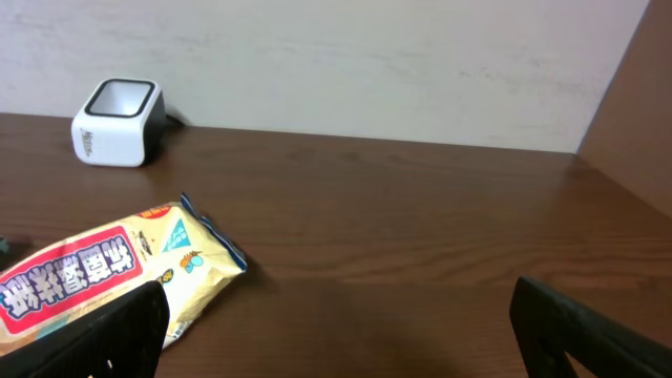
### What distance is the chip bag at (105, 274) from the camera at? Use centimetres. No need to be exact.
approx. 24 cm

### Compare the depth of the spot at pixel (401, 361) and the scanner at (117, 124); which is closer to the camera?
the spot at pixel (401, 361)

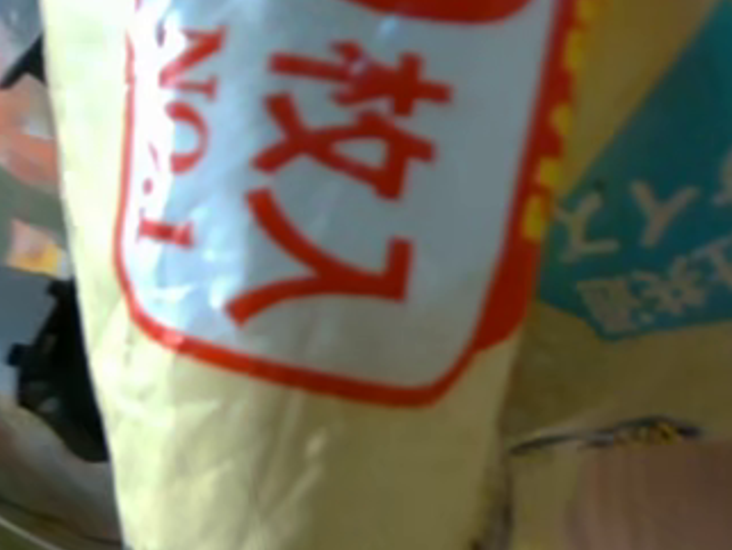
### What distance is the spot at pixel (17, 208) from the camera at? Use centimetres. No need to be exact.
approx. 118 cm

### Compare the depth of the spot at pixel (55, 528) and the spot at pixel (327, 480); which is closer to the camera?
the spot at pixel (327, 480)

